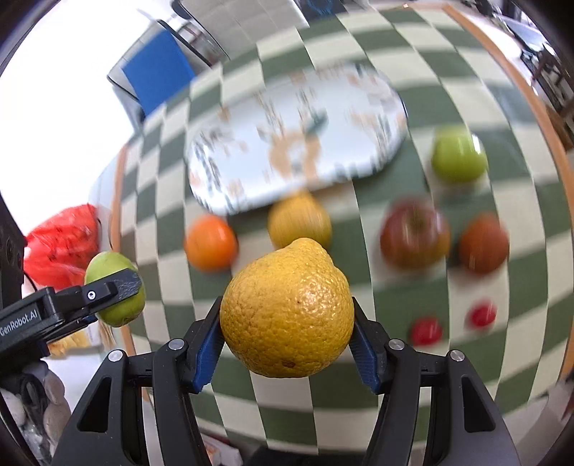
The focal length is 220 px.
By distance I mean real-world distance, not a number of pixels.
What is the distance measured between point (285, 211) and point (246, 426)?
288mm

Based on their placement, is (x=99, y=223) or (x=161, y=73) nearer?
(x=99, y=223)

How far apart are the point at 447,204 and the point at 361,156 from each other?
0.093 m

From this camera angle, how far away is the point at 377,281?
18.3 centimetres

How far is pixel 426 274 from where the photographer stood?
16.5 centimetres

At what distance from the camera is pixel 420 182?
17.2 cm

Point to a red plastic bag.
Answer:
(60, 244)

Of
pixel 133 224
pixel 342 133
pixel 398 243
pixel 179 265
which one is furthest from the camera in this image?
pixel 133 224

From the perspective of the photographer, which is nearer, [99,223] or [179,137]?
[179,137]

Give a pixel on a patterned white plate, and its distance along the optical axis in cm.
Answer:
[297, 140], 21.7 cm

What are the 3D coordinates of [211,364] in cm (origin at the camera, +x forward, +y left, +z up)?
(7.8, 3.0, -5.0)

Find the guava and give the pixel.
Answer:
(107, 265)

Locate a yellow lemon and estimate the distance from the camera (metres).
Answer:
(287, 308), 0.074 metres

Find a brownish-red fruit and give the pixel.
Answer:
(484,242)

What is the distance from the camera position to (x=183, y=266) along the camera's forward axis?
0.920 ft

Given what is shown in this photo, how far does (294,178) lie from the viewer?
0.212 m

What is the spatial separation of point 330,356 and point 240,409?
0.810ft

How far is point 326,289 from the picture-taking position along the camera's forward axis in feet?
0.260

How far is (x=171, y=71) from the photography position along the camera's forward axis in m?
0.599

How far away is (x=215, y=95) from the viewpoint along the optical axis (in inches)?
11.48

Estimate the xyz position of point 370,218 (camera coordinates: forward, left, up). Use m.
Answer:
(0.190, -0.077, 0.022)

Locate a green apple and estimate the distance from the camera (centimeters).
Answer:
[459, 153], 13.2 centimeters

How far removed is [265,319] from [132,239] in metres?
0.398
